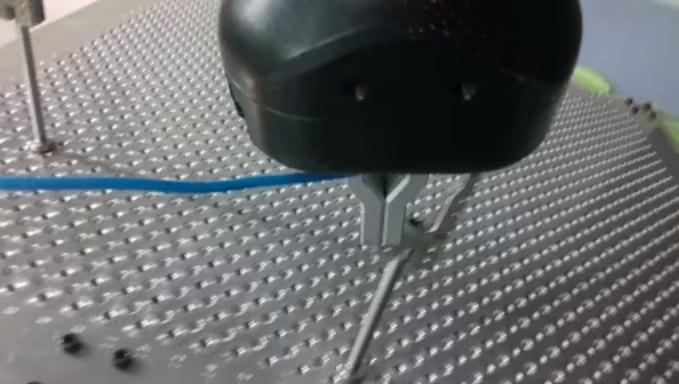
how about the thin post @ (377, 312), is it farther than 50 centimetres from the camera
no
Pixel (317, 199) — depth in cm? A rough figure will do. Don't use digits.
forty-two centimetres
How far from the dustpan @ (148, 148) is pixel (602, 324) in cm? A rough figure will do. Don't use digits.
no dustpan in this image
